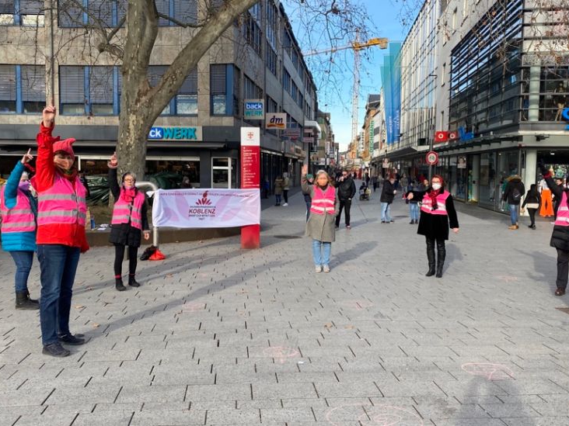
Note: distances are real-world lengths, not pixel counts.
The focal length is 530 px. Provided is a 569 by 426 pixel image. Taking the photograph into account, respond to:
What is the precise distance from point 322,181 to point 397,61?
47350 millimetres

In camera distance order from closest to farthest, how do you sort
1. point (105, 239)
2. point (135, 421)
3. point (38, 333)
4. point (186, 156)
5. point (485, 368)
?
point (135, 421), point (485, 368), point (38, 333), point (105, 239), point (186, 156)

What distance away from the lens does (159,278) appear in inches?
330

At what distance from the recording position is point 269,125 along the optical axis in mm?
26940

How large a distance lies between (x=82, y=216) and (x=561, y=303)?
6.02 m

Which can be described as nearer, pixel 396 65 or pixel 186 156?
pixel 186 156

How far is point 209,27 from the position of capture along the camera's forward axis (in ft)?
33.3

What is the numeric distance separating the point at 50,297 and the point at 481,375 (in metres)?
3.74

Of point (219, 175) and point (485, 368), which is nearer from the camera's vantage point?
point (485, 368)

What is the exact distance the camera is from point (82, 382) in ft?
13.8

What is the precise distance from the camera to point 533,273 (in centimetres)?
907

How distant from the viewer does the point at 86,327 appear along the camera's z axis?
5748 millimetres

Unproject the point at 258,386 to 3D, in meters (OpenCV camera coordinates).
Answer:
(-0.20, 1.35, 4.11)

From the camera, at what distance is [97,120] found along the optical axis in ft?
78.5

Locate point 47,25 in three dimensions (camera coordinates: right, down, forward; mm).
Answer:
(-10182, -8042, 22961)

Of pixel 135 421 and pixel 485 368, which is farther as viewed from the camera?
pixel 485 368

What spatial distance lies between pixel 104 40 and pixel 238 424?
39.0 feet

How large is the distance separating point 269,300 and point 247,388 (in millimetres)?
2893

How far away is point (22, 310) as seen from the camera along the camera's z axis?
21.0 feet

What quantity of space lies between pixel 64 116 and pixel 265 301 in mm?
20319

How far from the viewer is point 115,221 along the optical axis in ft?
25.0

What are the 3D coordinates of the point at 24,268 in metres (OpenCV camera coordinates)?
(-3.14, 0.67, 6.48)

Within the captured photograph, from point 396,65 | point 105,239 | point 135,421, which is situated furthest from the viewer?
point 396,65
